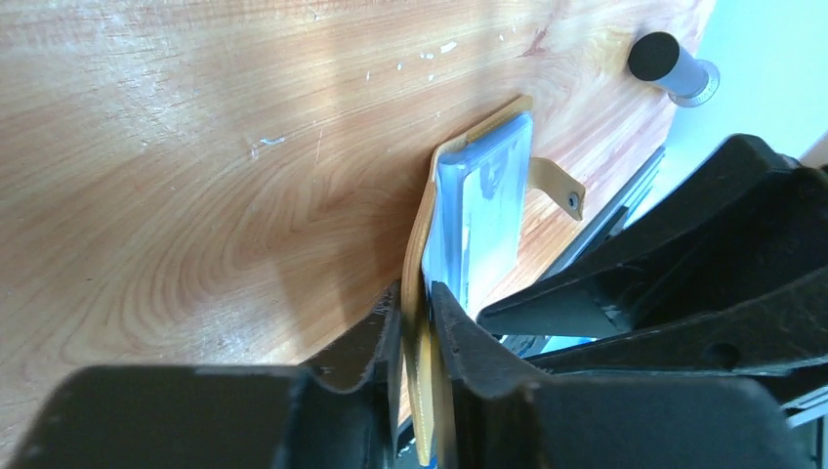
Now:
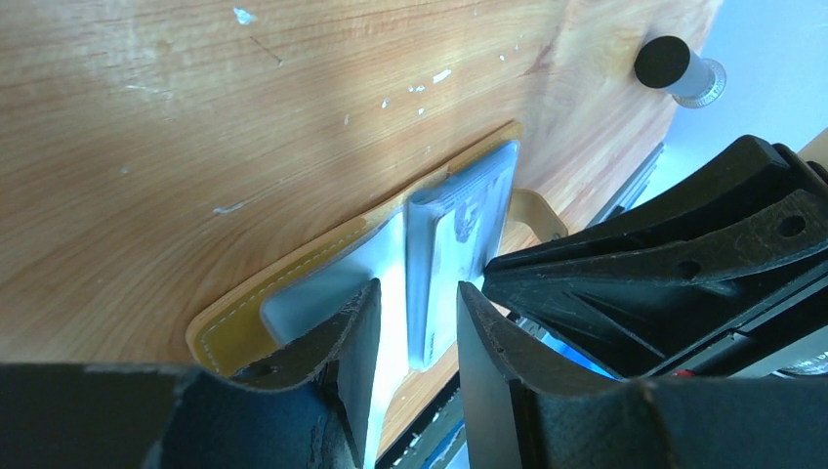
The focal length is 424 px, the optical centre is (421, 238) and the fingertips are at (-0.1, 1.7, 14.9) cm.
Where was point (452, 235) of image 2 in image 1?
[479, 192]
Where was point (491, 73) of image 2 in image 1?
[492, 51]
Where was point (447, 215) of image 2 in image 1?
[472, 173]
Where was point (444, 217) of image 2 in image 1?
[470, 175]
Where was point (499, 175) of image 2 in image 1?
[517, 140]
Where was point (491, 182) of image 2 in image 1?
[511, 145]
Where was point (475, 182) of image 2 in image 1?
[493, 147]
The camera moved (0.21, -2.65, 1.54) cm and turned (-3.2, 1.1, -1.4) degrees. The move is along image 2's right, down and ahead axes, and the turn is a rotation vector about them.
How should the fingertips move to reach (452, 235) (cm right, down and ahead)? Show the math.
Same point in image 1: (479, 192)
Lens distortion: small
Without the rotation = (479, 192) rotated by (3.2, -1.1, 1.4) degrees = (473, 169)
Parallax in y = 169 − 235 = -66 px
Pixels from centre = 169 − 238 = -69 px
Depth = (focal length × move down − pixels from centre × move ahead) / parallax = (424 × (-2.65) − (-69) × 1.54) / (-66) = (-1123.6 − (-106.26)) / (-66) = -1017.34 / (-66) = 15.4 cm
Right of the camera = (x − centre x) × depth / focal length = (452 − 421) × 15.4 / 424 = 1.1 cm
Down from the camera = (y − centre y) × depth / focal length = (235 − 238) × 15.4 / 424 = -0.1 cm
From the fingertips = (right, down, depth) − fingertips = (1.1, -0.1, 15.4) − (-0.1, 1.7, 14.9) = (1.2, -1.8, 0.5) cm
Would the fingertips close on that exact spot? no
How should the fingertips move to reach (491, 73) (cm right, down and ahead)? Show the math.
Same point in image 1: (492, 51)
Lens distortion: small
Without the rotation = (492, 51) rotated by (3.2, -1.1, 1.4) degrees = (490, 24)
Parallax in y = 24 − 73 = -49 px
Pixels from centre = 24 − 238 = -214 px
Depth = (focal length × move down − pixels from centre × move ahead) / parallax = (424 × (-2.65) − (-214) × 1.54) / (-49) = (-1123.6 − (-329.56)) / (-49) = -794.04 / (-49) = 16.2 cm
Right of the camera = (x − centre x) × depth / focal length = (491 − 421) × 16.2 / 424 = 2.7 cm
Down from the camera = (y − centre y) × depth / focal length = (73 − 238) × 16.2 / 424 = -6.3 cm
From the fingertips = (right, down, depth) − fingertips = (2.7, -6.3, 16.2) − (-0.1, 1.7, 14.9) = (2.8, -8.0, 1.3) cm
Would the fingertips close on that exact spot? no
